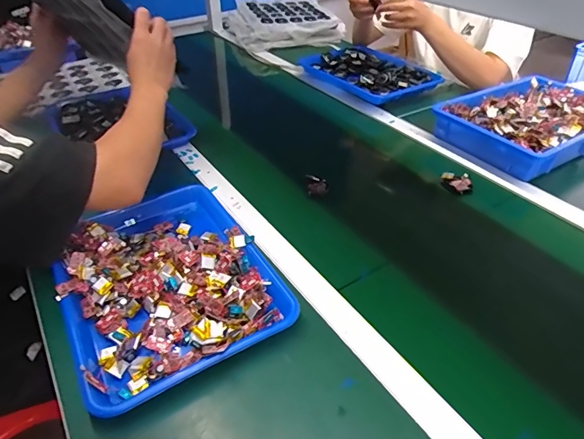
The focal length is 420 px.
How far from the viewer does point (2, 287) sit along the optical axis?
653mm

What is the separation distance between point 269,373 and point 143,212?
34.5 cm

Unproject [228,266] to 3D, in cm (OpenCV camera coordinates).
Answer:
(-8.0, 5.9, 53.0)

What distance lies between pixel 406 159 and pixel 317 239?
35.2 centimetres

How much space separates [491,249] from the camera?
1.303 m

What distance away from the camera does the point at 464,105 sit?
85.0 cm

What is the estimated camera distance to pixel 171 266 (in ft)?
1.789

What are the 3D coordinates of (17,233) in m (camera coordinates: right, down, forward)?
(-0.347, 0.017, 0.531)

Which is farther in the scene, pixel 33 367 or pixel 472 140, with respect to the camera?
pixel 472 140

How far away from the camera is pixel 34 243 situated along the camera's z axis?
57.0 cm

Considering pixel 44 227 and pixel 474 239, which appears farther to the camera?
pixel 474 239

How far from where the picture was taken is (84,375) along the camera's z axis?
43.1 centimetres

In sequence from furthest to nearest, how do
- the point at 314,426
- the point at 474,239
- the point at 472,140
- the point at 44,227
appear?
the point at 474,239 > the point at 472,140 > the point at 44,227 > the point at 314,426

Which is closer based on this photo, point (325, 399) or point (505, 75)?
point (325, 399)

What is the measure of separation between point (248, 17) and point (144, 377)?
1.190 meters

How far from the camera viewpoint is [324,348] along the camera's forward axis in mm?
478

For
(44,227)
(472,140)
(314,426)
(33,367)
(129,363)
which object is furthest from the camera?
(472,140)

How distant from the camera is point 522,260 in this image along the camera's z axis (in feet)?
4.154

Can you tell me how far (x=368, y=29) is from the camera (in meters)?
1.137

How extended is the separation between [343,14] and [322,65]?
0.618m

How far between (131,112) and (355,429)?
1.695 ft

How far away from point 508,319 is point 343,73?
2.805ft

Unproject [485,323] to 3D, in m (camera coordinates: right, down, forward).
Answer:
(0.581, 0.312, 1.259)
